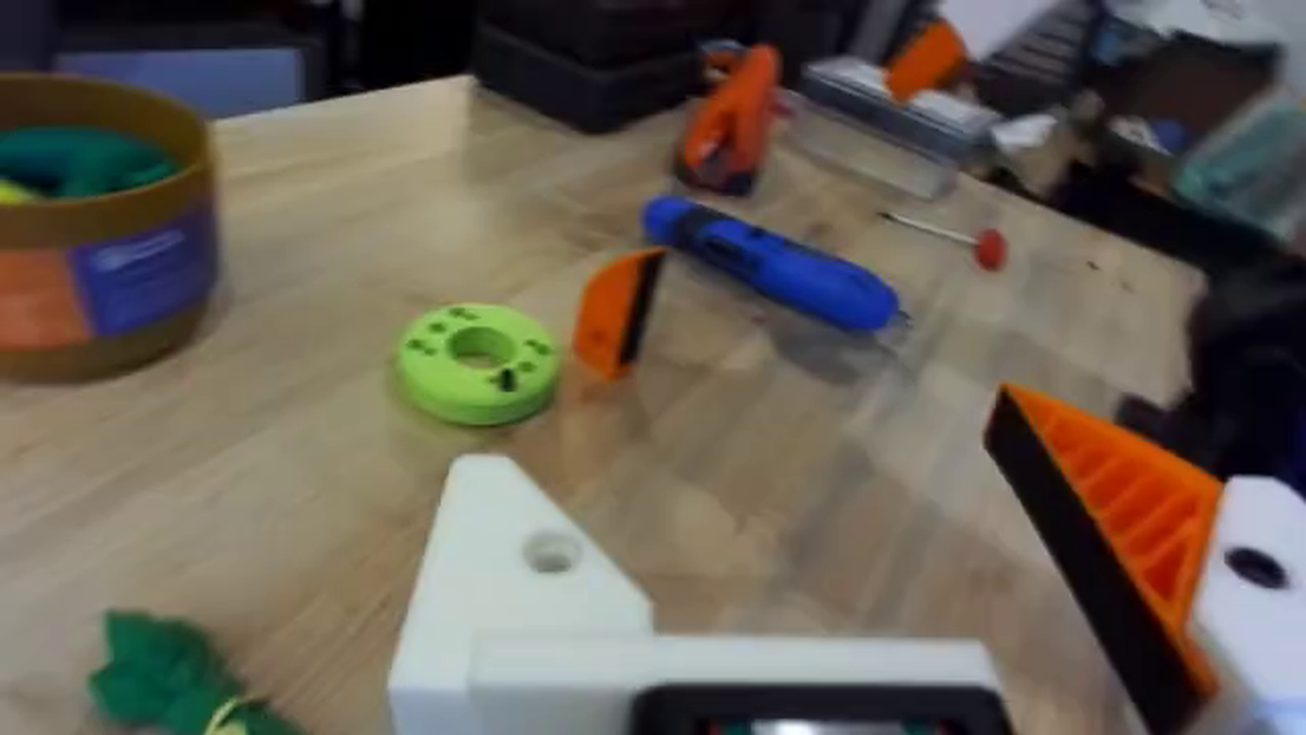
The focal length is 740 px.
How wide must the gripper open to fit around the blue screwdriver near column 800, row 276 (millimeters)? 43 millimeters
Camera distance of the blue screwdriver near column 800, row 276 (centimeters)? 53.5 centimeters
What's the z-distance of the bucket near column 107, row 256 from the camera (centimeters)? 32.3 centimeters
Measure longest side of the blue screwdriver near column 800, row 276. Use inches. 8.0 inches
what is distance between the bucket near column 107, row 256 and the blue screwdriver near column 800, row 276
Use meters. 0.406 meters
